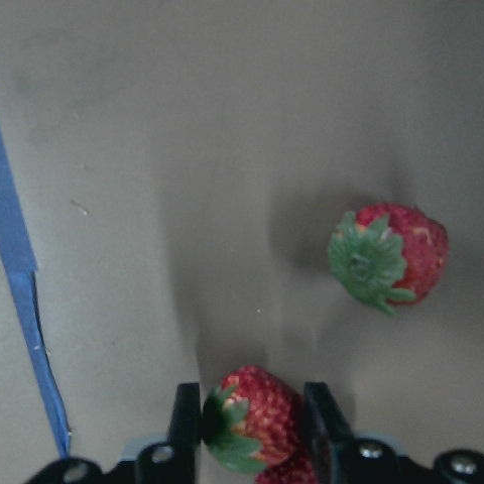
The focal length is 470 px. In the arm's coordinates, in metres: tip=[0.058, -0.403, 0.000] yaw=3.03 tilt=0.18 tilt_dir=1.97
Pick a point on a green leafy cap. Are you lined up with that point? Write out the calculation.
Green leafy cap: pixel (219, 428)
Going straight down, the gripper lands at: (251, 412)
Gap right in the picture ≈ -0.013 m
Gap up in the picture ≈ 0.007 m (measured in the arm's xy plane; from this camera angle, the point appears below the landing spot)
Picture right, in the arm's axes = (cos(yaw), sin(yaw)) = (cos(3.03), sin(3.03)) = (-0.994, 0.111)
Picture up, in the arm's axes = (-sin(yaw), cos(yaw)) = (-0.111, -0.994)
Move = gap right × picture right + gap up × picture up = -0.013 × (-0.994, 0.111) + 0.007 × (-0.111, -0.994) = (0.012, -0.008) m
New position = tip + move = (0.058, -0.403) + (0.012, -0.008) = (0.070, -0.411) m
Distance to move = √(0.012² + (-0.008)²) = 0.014 m
Lined up (within 0.02 m)? 0.014 < 0.02, so yes
